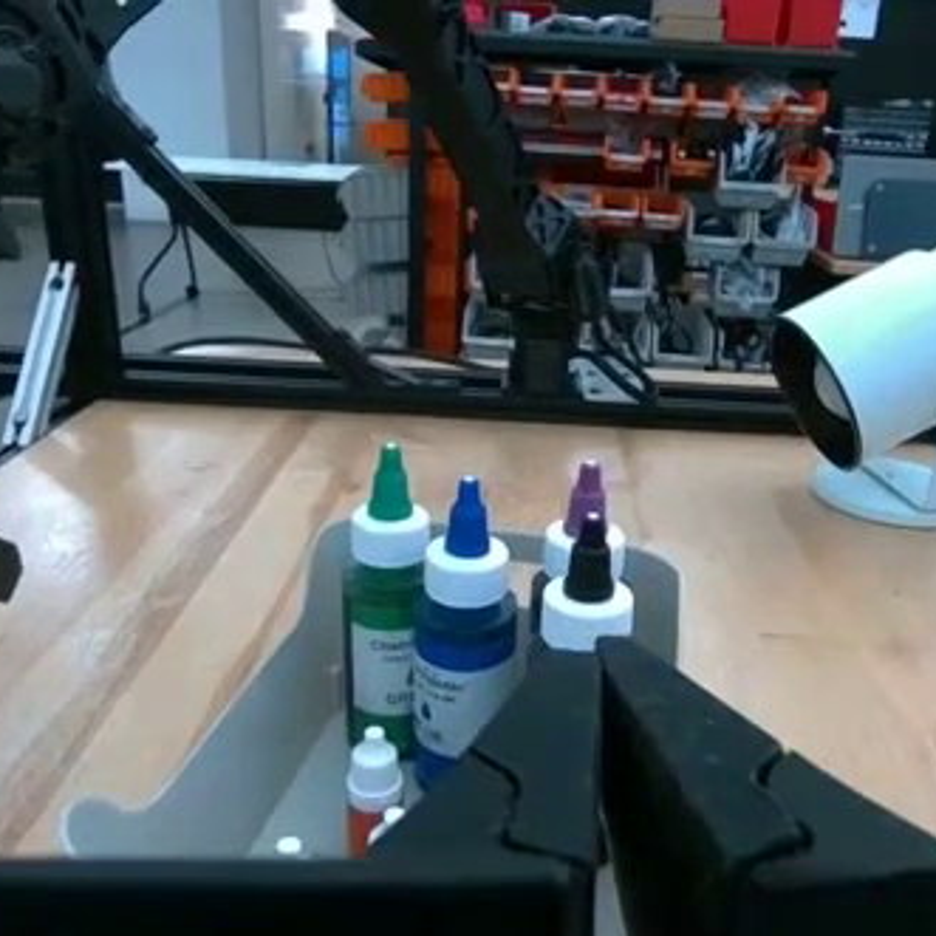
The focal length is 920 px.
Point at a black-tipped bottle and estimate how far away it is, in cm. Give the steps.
Location: (586, 598)
Edge pixels: (550, 582), (623, 582)
Span in the image = 623 - 550 = 73 px
Real span ≈ 2.2 cm
Depth = focal length · real span / span in the image = 920 · 2.2 / 73 = 27.7 cm
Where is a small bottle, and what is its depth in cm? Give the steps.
Location: (465, 634)
Edge pixels: (416, 630), (515, 636)
Span in the image = √((515 - 416)² + (636 - 630)²) = 99 px
Real span ≈ 3.2 cm
Depth = focal length · real span / span in the image = 920 · 3.2 / 99 = 29.7 cm
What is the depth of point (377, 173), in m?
2.62
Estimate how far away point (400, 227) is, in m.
2.65
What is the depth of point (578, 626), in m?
0.27
